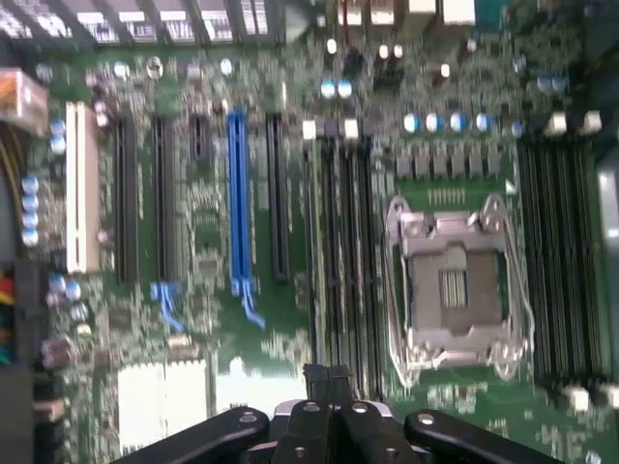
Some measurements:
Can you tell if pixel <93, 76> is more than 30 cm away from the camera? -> no
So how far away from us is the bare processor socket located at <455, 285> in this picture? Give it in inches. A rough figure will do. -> 8 in
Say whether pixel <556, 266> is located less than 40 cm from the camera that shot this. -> yes
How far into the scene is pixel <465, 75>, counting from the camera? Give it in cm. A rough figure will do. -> 22 cm
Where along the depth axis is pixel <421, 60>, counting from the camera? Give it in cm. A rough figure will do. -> 22 cm
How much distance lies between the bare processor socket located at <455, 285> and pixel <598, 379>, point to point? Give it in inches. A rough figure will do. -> 4 in
